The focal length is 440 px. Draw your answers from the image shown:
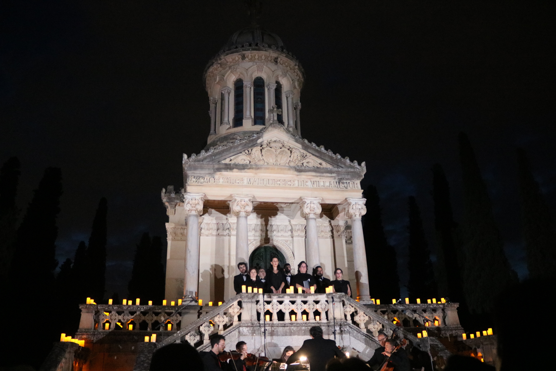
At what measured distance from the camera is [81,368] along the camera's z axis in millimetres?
14805

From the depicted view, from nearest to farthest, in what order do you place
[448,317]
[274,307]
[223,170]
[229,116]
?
[274,307], [448,317], [223,170], [229,116]

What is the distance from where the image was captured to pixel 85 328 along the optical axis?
54.2 feet

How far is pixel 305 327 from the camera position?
14.5 m

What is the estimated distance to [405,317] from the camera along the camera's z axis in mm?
18500

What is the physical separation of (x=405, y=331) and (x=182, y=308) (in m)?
9.42

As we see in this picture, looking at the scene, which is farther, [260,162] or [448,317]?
[260,162]

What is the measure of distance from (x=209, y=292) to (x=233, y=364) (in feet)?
48.9

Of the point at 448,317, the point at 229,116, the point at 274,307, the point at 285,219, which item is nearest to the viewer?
the point at 274,307

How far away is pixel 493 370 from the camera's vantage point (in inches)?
136

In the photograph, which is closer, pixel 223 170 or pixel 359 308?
pixel 359 308

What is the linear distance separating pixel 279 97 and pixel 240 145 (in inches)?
485

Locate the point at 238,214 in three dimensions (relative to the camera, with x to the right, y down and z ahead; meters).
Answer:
(-2.07, 1.51, 22.67)

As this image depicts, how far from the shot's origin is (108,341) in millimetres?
16344

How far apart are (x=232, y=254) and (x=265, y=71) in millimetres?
15565

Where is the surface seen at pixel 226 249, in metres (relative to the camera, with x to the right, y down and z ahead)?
(-3.09, 3.83, 26.08)

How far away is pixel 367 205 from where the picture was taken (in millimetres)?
43906

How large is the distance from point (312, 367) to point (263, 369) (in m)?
1.94

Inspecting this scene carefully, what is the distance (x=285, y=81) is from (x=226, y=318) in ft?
79.3

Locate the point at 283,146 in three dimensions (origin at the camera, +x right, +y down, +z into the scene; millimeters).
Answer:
(294, -2136, 23953)

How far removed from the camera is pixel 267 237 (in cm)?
2675

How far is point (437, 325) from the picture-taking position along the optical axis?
58.9 ft
